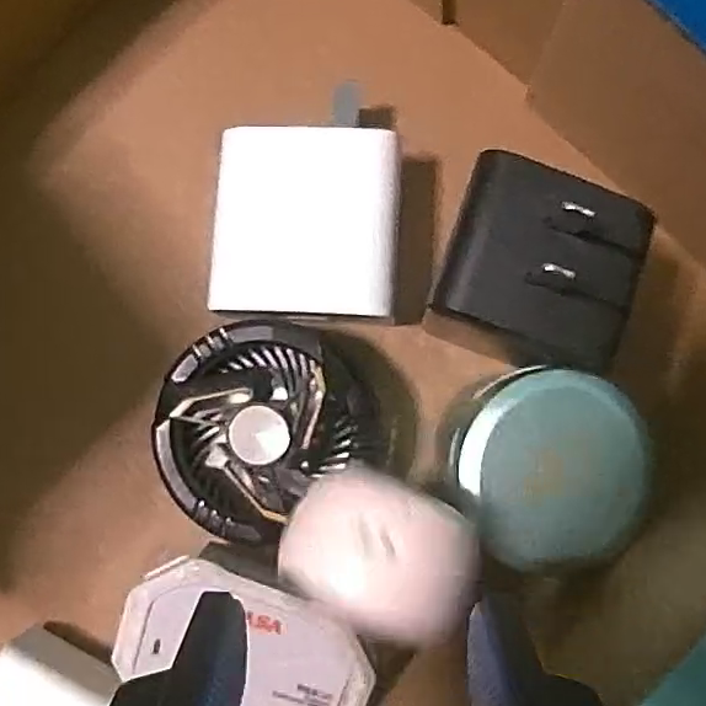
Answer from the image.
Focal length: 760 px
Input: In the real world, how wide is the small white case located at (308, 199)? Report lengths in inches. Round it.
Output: Probably around 2 in.
